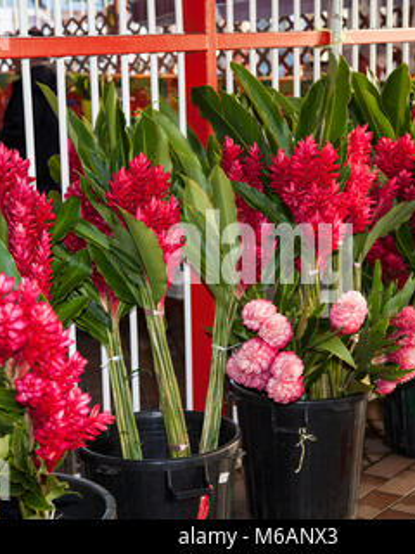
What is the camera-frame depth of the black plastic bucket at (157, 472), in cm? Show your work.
Opposite edges: (79, 461), (238, 461)
Physical size across the line of sight ≈ 32.1 cm
Size in pixels = 238 - 79 = 159 px
Focal length ≈ 1030 px
Depth = focal length * physical size / size in pixels = 1030 * 32.1 / 159 = 207.9 cm
